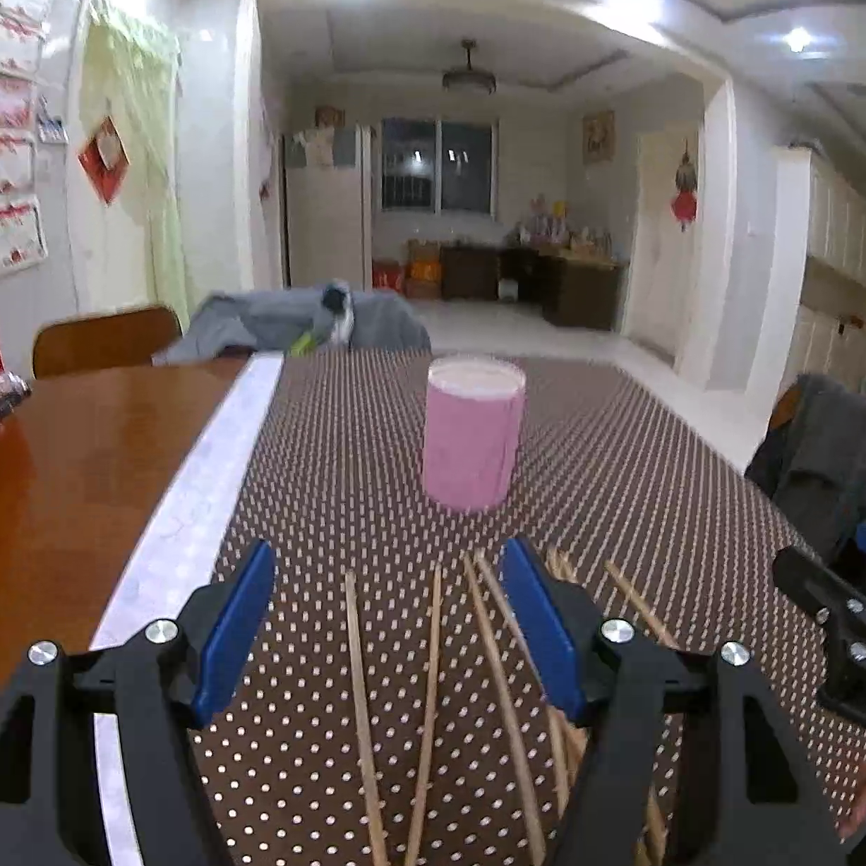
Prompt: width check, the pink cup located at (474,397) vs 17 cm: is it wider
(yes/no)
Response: No

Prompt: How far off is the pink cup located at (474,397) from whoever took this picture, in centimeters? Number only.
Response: 30.7

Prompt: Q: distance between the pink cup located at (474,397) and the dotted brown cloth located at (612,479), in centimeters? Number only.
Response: 20.1

